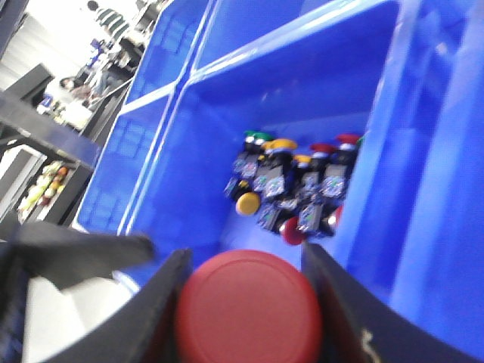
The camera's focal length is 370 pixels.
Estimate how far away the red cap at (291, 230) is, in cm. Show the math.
True span ≈ 3.4 cm
Endpoints: (287, 220), (297, 244)
Apparent span = √((297 - 287)² + (244 - 220)²) = 26 px
Distance = focal length · true span / apparent span = 370 · 3.4 / 26 = 48.4 cm
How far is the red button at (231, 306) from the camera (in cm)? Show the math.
True span ≈ 3.3 cm
Endpoints: (178, 306), (318, 306)
Apparent span = 318 - 178 = 140 px
Distance = focal length · true span / apparent span = 370 · 3.3 / 140 = 8.7 cm
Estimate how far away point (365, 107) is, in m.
0.465
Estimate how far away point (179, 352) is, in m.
0.085
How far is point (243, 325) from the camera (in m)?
0.087
